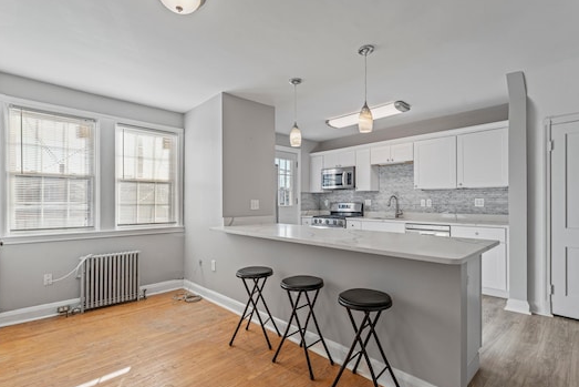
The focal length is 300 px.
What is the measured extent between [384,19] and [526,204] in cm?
255

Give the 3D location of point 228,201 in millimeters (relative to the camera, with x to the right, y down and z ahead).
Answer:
(-731, 101, 3634)

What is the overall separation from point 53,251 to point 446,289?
3.87 metres

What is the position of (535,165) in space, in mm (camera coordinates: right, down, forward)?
(2647, -291, 3295)

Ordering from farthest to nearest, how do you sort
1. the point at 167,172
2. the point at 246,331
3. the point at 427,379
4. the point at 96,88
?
the point at 167,172 → the point at 96,88 → the point at 246,331 → the point at 427,379

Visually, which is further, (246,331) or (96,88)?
(96,88)

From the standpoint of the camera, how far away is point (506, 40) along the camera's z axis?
2541mm

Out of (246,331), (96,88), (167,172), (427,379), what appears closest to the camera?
(427,379)

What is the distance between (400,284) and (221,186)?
2317mm

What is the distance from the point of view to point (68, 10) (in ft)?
6.97

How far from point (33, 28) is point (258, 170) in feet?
7.87

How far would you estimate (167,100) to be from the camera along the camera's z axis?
12.8ft

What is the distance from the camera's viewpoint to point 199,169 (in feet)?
13.3

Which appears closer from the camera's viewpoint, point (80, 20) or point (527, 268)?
point (80, 20)

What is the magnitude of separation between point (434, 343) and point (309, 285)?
2.87 ft

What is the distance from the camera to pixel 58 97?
3.44m

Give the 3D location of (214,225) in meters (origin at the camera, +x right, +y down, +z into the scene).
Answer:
(-0.94, 0.41, 3.77)

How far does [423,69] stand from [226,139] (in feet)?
7.34

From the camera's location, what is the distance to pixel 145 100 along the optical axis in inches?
154

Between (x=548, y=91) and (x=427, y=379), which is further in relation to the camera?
(x=548, y=91)

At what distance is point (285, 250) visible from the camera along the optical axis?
2888 millimetres

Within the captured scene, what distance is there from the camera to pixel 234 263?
11.5ft

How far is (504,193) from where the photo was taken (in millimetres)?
4323
